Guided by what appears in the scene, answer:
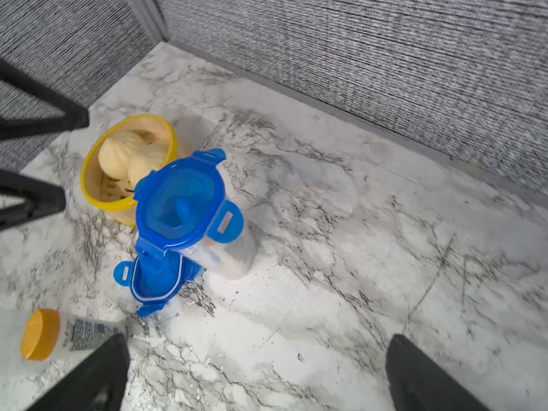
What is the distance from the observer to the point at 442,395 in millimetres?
73

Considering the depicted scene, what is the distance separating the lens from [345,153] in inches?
15.75

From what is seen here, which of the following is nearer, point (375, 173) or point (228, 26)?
point (375, 173)

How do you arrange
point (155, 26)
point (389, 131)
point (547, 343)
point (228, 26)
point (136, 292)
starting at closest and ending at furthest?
point (547, 343) < point (136, 292) < point (389, 131) < point (228, 26) < point (155, 26)

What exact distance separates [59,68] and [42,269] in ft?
1.415

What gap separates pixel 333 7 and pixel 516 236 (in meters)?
0.323

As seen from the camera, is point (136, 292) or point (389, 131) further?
point (389, 131)

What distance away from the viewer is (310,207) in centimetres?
37.6

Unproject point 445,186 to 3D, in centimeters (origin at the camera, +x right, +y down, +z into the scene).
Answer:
(20.8, -2.3, 34.5)

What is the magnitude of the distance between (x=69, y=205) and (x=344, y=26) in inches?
20.88

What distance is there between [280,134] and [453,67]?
236 millimetres

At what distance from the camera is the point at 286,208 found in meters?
0.383

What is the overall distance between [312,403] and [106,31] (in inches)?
31.34

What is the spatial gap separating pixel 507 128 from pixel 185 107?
49.1 centimetres

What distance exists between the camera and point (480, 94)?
0.940 feet

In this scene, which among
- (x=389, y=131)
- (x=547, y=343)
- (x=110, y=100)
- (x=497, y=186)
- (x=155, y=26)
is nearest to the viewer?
(x=547, y=343)

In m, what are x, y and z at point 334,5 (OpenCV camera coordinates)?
(0.075, -0.235, 0.339)

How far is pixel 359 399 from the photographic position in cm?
27.5

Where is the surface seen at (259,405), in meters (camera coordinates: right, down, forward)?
(-0.016, 0.193, 0.289)

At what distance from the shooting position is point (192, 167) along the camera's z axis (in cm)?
23.7

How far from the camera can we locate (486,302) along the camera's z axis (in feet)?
0.946

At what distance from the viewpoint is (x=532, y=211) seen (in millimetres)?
312

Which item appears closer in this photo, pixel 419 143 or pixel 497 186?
pixel 497 186
